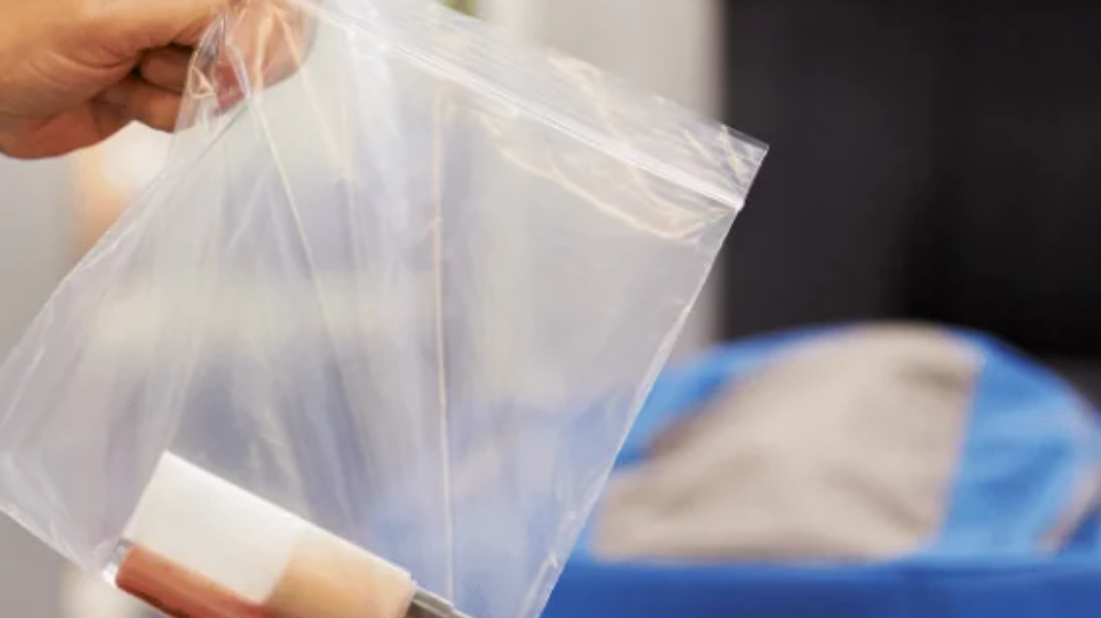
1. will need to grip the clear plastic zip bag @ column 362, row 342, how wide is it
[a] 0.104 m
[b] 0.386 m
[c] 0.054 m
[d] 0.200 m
d
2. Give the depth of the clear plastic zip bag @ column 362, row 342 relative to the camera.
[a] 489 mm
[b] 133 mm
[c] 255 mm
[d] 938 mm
d
